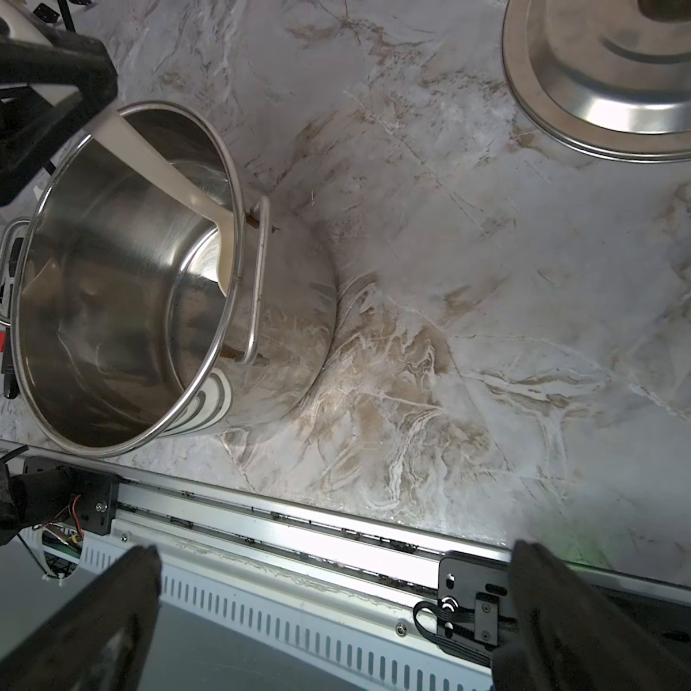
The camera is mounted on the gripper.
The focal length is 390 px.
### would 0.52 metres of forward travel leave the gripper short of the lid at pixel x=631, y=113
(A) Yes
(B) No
B

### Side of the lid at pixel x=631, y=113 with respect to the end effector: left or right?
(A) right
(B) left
A

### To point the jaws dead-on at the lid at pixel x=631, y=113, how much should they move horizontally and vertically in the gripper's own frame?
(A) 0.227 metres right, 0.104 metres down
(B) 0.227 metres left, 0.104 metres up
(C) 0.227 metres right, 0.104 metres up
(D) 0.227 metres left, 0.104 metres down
C

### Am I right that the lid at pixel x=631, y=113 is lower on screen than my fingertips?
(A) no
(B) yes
A

